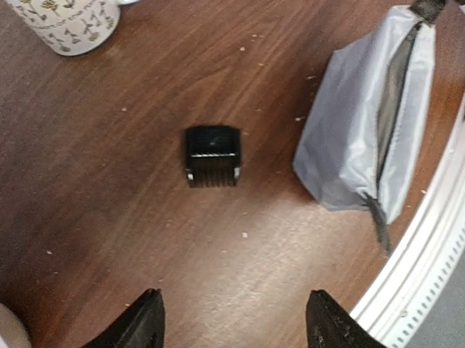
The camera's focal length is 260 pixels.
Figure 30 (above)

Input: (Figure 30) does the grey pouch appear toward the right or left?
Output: right
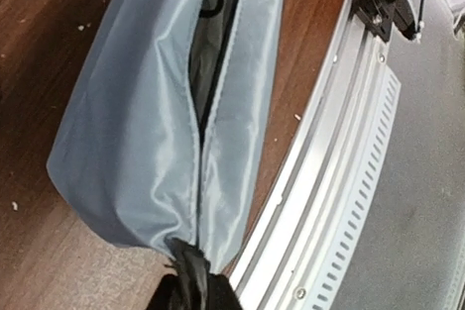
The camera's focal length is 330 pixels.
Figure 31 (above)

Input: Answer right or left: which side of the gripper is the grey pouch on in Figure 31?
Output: left
